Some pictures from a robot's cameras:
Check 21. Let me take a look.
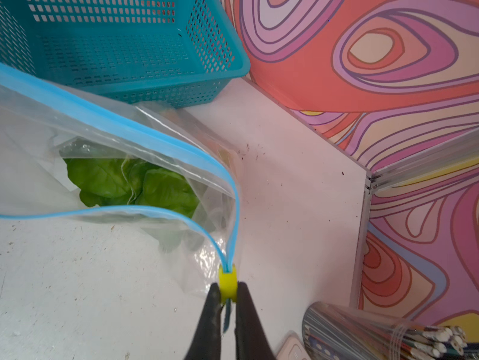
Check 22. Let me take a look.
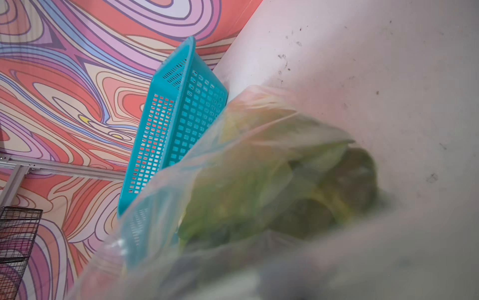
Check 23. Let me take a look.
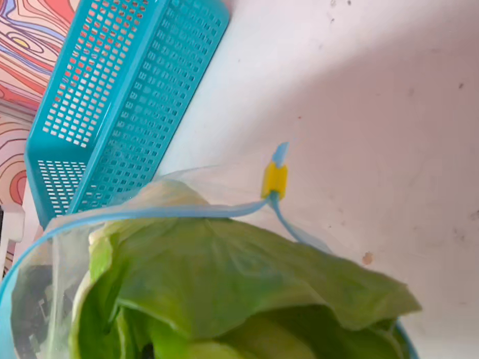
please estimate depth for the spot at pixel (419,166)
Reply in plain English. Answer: About 0.258 m.
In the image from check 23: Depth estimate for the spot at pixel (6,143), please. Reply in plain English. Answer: Estimated at 0.809 m.
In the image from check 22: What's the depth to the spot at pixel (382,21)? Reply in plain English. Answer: Depth: 0.162 m.
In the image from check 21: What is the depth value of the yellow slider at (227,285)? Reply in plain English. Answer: The depth is 0.090 m.
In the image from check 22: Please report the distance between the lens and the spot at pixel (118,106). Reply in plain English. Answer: Looks like 0.520 m.
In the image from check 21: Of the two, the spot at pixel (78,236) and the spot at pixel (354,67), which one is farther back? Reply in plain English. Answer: I think the spot at pixel (354,67).
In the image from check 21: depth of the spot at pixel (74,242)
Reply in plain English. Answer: 0.258 m from the camera.
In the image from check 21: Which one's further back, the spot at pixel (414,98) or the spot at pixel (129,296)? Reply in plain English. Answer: I think the spot at pixel (414,98).
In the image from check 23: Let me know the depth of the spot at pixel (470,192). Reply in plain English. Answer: Maybe 0.239 m.
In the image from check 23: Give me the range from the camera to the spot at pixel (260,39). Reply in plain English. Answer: Roughly 0.376 m.
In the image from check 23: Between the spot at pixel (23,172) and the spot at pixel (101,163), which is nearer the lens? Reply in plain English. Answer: The spot at pixel (101,163) is in front.
